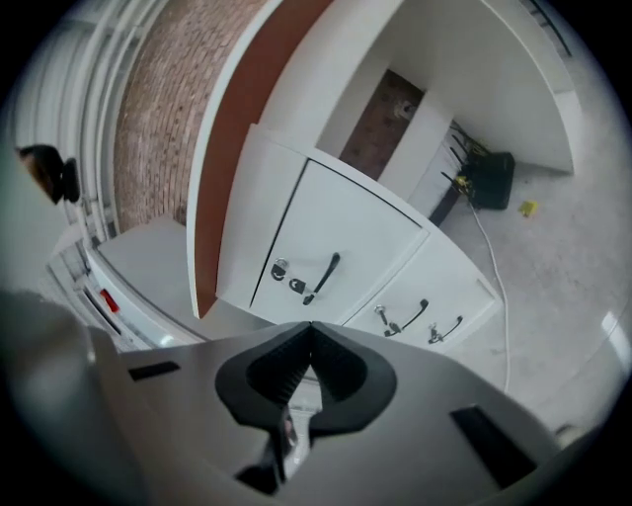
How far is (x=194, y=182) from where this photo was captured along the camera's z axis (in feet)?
0.377

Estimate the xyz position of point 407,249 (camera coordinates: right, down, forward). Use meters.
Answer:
(0.135, -0.002, 0.195)

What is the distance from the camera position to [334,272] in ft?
0.734

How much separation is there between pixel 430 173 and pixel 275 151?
70.2cm

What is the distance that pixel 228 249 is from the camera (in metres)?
0.221

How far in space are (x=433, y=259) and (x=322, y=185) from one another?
19.7 cm

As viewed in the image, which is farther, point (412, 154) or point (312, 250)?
point (412, 154)

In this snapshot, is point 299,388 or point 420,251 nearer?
point 420,251

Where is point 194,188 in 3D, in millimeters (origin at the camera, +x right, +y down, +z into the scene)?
(-118, -62, 118)

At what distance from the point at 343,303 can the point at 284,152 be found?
9.70 inches

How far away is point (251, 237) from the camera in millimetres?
207

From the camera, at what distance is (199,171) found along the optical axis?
0.110 meters

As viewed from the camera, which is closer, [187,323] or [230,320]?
[187,323]

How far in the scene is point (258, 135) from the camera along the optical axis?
0.142m

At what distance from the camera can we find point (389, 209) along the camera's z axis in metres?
0.172

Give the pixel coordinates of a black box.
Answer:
[492,178]

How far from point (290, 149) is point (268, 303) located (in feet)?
0.847

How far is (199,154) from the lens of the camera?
4.03 inches
